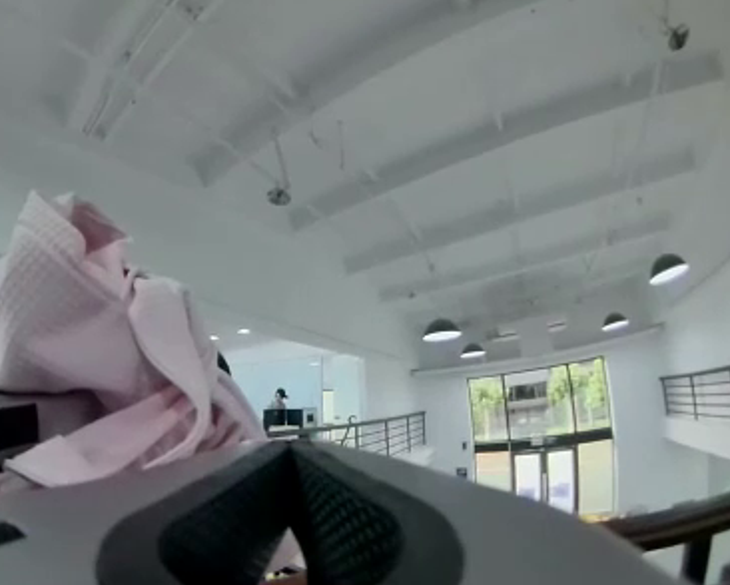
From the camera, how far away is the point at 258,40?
165.5cm

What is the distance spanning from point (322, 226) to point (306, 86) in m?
2.229

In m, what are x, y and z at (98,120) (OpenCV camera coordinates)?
(-2.036, -1.405, 1.586)

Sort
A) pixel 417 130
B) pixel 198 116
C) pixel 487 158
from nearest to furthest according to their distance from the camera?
1. pixel 198 116
2. pixel 417 130
3. pixel 487 158

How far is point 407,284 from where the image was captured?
584.7cm

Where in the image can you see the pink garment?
(82, 322)

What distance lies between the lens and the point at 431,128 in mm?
2839

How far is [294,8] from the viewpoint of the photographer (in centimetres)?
150.5

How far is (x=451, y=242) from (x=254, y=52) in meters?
3.547

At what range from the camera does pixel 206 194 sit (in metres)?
2.760

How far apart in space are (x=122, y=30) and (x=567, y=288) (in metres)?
7.506

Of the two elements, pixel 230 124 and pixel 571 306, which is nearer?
pixel 230 124

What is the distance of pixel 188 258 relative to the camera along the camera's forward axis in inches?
101.68

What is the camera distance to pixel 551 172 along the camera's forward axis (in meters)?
3.500

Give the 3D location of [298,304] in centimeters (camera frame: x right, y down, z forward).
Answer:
(-88.8, 16.5, 395.6)

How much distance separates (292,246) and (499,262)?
12.058 feet

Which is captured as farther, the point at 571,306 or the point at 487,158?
the point at 571,306

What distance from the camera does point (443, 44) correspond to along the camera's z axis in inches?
72.61
